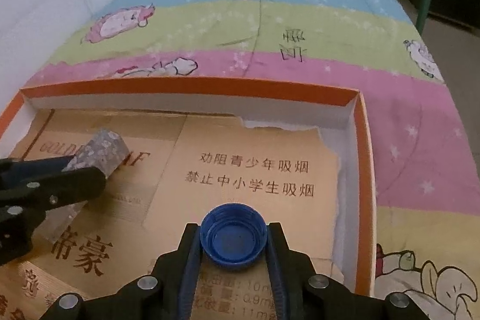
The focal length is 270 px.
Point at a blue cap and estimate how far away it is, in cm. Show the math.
Location: (231, 232)
Edge pixels: (210, 211), (256, 258)
Size in pixels = sqrt((256 - 210)**2 + (258 - 211)**2) = 66 px
Real size ~ 3.0 cm
Depth = focal length * real size / size in pixels = 270 * 3.0 / 66 = 12.3 cm
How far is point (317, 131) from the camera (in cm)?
15.8
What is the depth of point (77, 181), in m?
0.125
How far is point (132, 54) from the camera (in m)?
0.251
